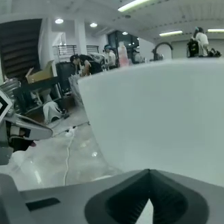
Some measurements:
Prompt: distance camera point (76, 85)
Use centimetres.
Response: Close to 280.3 cm.

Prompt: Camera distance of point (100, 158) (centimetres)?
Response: That's 84.3 cm.

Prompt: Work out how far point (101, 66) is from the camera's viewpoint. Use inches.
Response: 93.4 in from the camera.

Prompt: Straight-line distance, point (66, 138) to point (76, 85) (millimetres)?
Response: Roughly 1787 mm.

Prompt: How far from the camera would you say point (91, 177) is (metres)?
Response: It's roughly 0.679 m from the lens.

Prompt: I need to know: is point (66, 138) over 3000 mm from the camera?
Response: Nope.

